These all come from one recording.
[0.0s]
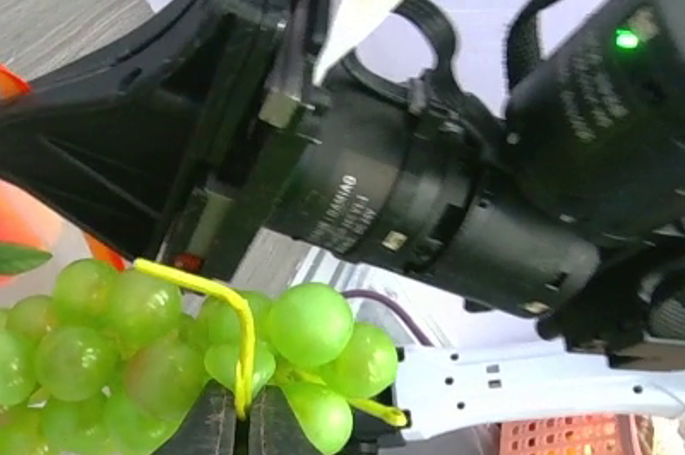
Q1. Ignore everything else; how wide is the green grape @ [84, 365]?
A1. 2.2 centimeters

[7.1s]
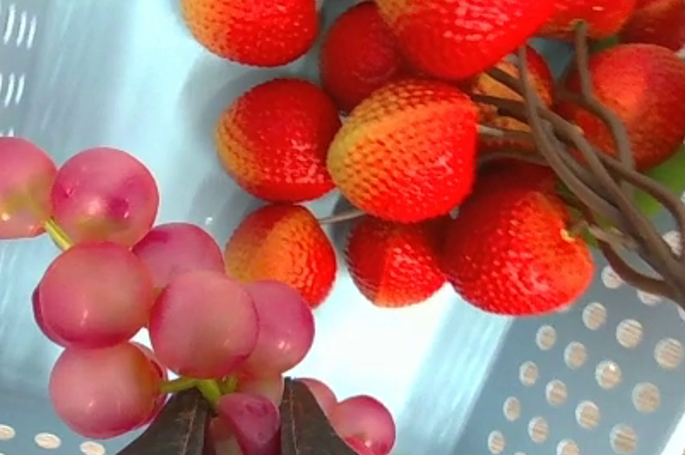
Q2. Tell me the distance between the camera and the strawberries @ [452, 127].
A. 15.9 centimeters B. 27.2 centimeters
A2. A. 15.9 centimeters

